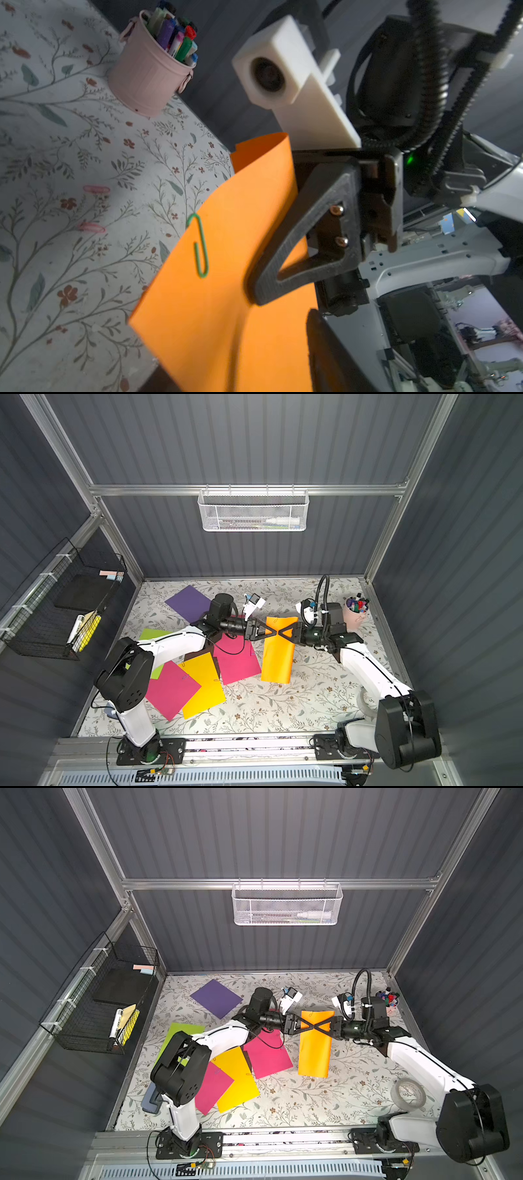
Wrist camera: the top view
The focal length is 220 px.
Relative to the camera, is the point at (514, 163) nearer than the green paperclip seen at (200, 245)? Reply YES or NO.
NO
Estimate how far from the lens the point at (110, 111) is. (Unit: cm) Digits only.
33.3
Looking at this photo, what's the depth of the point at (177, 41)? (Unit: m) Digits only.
0.316
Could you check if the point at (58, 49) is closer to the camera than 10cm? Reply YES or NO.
NO
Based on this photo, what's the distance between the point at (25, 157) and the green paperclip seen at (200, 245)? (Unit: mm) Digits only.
275
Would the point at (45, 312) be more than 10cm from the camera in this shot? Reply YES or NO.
YES
